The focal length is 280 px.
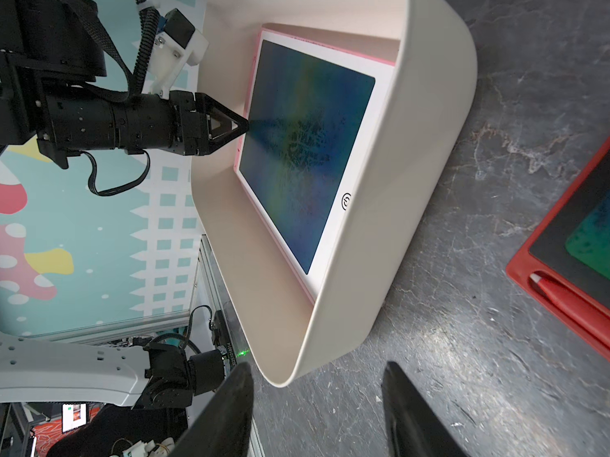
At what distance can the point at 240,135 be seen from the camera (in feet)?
1.296

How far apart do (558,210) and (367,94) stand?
0.142 meters

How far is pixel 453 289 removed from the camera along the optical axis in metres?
0.163

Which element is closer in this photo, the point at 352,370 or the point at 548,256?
the point at 548,256

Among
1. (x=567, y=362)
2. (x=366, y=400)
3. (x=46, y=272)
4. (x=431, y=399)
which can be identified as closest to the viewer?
(x=567, y=362)

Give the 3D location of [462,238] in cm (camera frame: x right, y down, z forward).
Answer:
(9.3, 0.6, 15.8)

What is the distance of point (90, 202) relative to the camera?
0.565m

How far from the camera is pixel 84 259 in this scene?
62.7 cm

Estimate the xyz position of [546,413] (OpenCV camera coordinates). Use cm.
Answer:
(11.5, 8.2, 12.5)

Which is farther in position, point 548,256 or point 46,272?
point 46,272

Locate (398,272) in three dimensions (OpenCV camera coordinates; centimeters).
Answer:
(6.8, 2.9, 19.6)

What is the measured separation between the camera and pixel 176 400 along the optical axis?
45.2 cm

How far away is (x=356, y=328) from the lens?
19.0 centimetres

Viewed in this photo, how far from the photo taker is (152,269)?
717mm

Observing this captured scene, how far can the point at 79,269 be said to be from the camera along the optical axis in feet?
2.088

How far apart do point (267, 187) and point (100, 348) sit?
1.071ft

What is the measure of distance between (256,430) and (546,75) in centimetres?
49.6

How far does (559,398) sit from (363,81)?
0.213m

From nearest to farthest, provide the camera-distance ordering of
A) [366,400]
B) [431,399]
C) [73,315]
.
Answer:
[431,399], [366,400], [73,315]

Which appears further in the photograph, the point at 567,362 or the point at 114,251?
the point at 114,251

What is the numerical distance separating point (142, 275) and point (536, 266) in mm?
790

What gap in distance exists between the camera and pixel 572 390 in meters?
0.117

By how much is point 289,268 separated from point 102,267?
1.861ft
